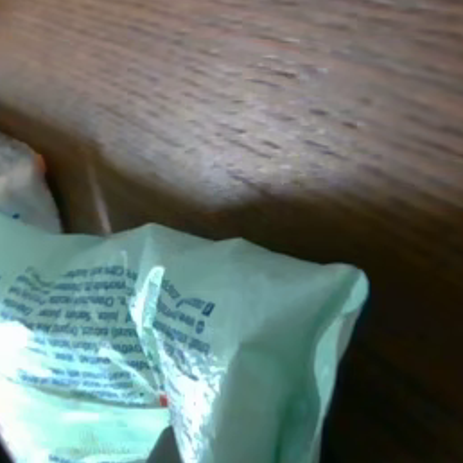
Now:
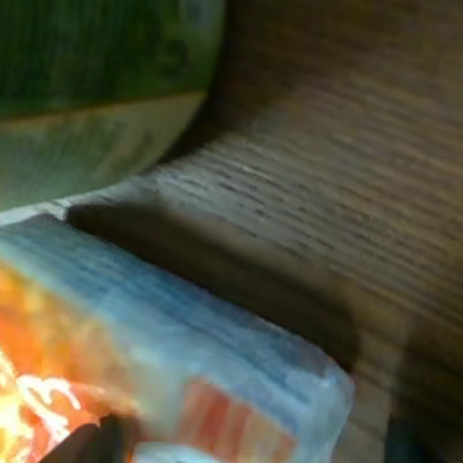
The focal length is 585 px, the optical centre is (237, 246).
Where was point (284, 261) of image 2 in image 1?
[17, 102]
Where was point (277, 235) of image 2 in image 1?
[10, 87]
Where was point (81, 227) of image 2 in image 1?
out of view
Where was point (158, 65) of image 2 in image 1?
out of view
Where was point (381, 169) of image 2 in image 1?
[15, 29]
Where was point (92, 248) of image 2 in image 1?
out of view
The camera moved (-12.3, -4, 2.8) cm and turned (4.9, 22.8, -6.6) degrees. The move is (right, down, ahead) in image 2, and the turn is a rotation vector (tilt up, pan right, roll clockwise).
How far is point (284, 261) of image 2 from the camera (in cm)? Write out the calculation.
Same point in image 1: (17, 102)
Lens distortion: small
Corrected for the turn = (17, 102) rotated by (-4.9, -22.8, 6.6) degrees = (-283, 77)
Disparity in x = -283 − 284 = -567 px
Pixels from centre = -283 − 237 = -520 px
Depth = (focal length × move right − pixels from centre × move ahead) / disparity = (585 × (-12.3) − (-520) × 2.8) / (-567) = (-7195.5 − (-1456)) / (-567) = -5739.5 / (-567) = 10.1 cm
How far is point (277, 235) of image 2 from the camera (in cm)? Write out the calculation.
Same point in image 1: (10, 87)
Lens distortion: small
Corrected for the turn = (10, 87) rotated by (-4.9, -22.8, 6.6) degrees = (-290, 57)
Disparity in x = -290 − 277 = -567 px
Pixels from centre = -290 − 237 = -527 px
Depth = (focal length × move right − pixels from centre × move ahead) / disparity = (585 × (-12.3) − (-527) × 2.8) / (-567) = (-7195.5 − (-1475.6)) / (-567) = -5719.9 / (-567) = 10.1 cm
